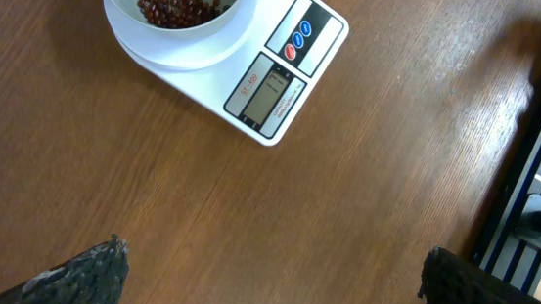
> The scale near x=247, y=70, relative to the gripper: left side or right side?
left
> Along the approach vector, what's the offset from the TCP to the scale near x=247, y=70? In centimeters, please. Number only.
23.6
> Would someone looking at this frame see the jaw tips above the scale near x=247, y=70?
no
